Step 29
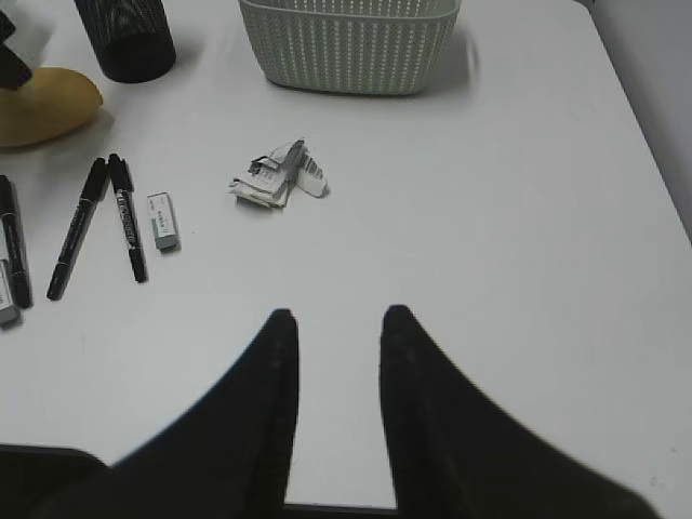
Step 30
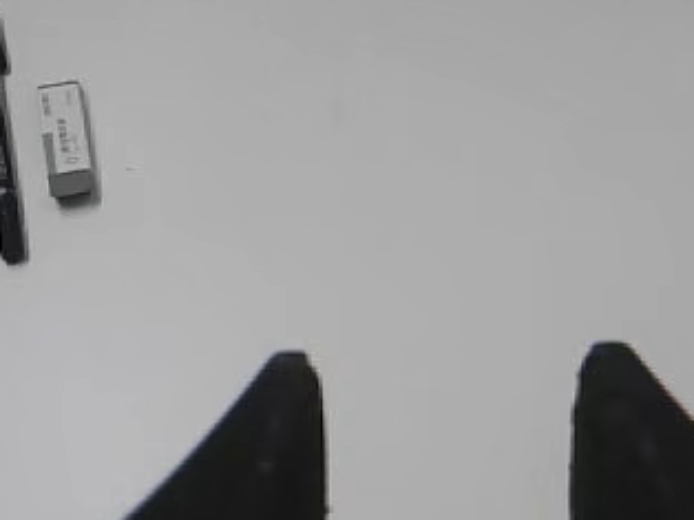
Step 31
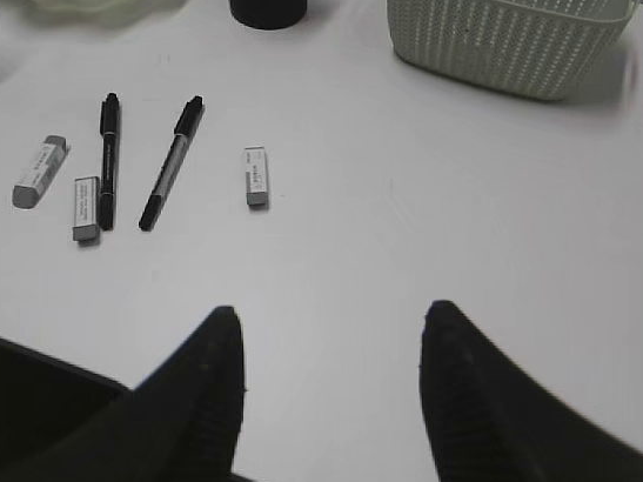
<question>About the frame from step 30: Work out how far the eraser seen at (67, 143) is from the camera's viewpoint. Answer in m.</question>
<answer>0.408 meters</answer>
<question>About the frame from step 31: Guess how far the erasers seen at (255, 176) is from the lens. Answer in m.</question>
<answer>0.416 meters</answer>
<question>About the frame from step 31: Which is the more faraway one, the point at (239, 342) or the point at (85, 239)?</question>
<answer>The point at (85, 239)</answer>
